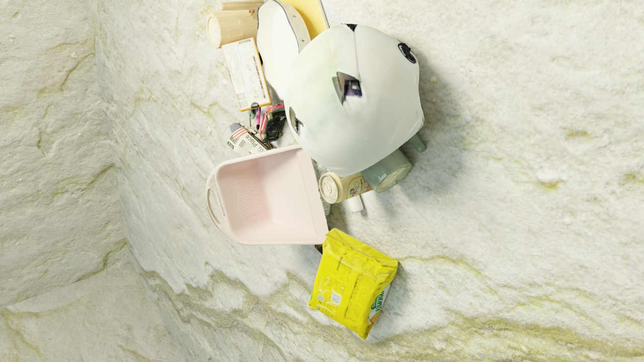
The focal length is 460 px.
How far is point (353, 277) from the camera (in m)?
0.930
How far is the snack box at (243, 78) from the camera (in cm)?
104.6
